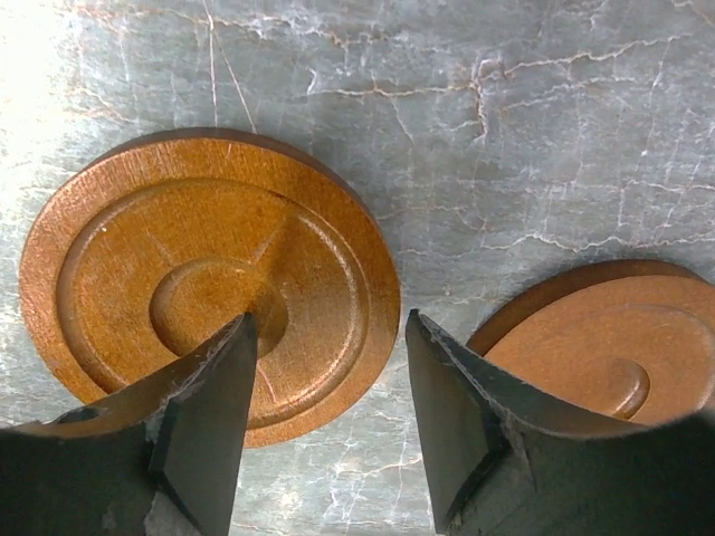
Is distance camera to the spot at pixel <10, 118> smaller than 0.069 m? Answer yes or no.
No
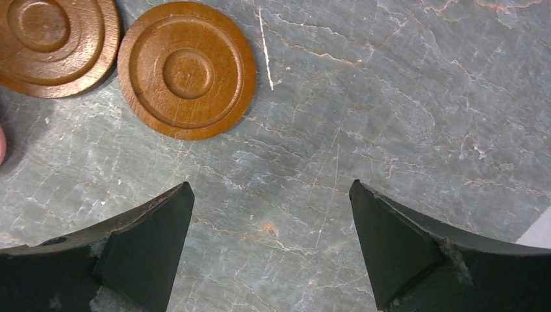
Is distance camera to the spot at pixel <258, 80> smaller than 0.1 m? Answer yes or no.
No
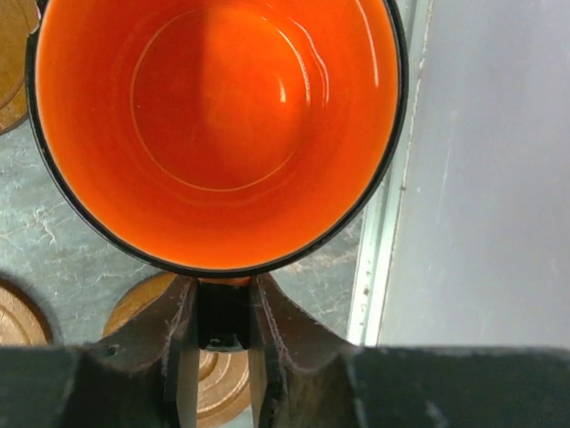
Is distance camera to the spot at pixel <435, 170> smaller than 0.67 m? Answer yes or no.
Yes
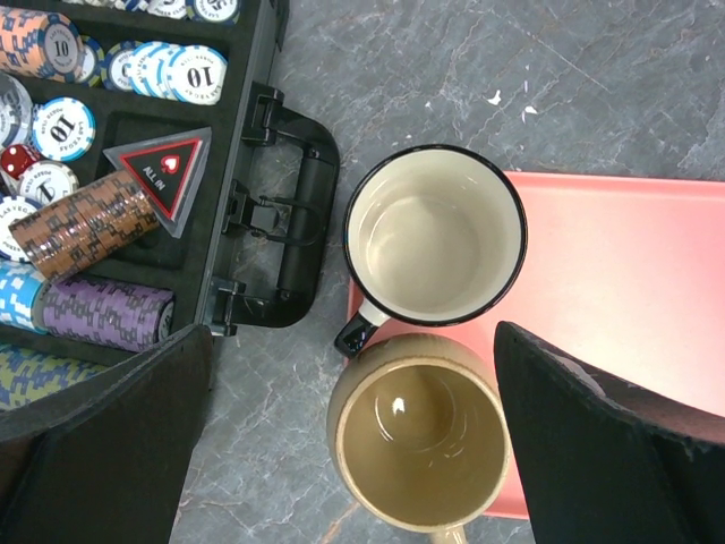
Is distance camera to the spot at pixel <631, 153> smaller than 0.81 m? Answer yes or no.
Yes
